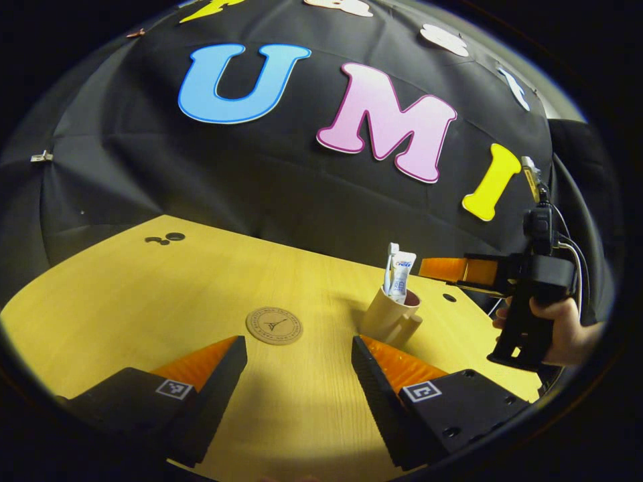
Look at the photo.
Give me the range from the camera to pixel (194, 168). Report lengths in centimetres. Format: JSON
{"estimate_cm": 47.1}
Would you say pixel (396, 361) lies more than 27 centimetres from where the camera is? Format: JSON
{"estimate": false}
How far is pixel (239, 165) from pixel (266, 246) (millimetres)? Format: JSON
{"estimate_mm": 260}
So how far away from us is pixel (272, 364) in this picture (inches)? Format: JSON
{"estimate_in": 8.6}
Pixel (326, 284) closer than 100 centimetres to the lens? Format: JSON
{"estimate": true}
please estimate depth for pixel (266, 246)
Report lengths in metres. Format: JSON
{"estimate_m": 0.580}
